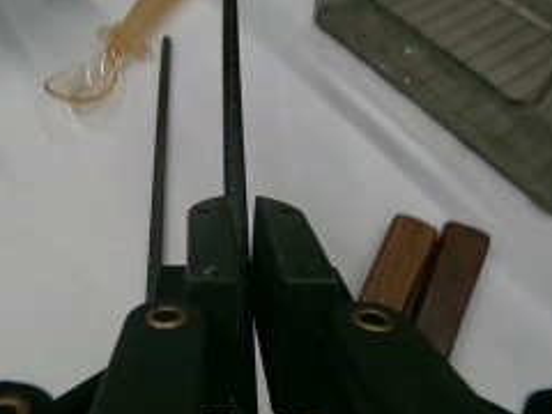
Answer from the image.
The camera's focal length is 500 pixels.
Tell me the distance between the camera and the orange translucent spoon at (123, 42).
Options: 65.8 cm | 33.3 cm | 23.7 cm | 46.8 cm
23.7 cm
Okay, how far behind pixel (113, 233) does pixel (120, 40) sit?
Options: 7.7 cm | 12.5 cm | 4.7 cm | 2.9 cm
4.7 cm
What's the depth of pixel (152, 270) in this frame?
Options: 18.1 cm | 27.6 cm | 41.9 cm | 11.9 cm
18.1 cm
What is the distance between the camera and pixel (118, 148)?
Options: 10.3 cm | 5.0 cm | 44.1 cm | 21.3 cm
21.3 cm
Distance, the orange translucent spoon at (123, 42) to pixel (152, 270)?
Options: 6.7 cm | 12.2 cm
12.2 cm
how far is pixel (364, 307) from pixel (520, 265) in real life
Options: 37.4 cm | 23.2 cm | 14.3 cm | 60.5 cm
14.3 cm
